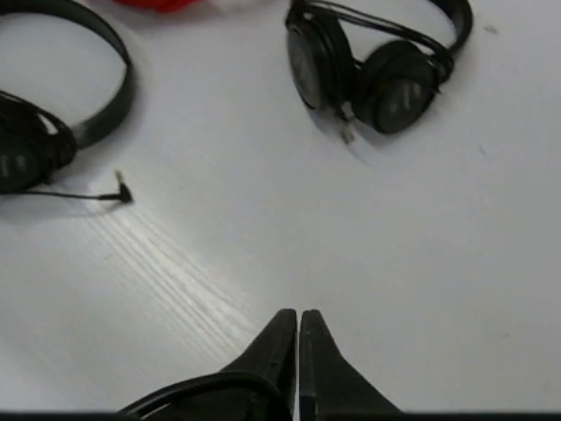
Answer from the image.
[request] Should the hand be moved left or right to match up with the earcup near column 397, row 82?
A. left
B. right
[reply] B. right
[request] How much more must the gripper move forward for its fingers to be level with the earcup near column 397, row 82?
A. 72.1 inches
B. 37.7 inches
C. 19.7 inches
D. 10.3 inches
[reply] D. 10.3 inches
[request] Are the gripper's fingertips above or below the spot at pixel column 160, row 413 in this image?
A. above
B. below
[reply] A. above
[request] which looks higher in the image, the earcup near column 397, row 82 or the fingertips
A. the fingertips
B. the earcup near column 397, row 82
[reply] B. the earcup near column 397, row 82
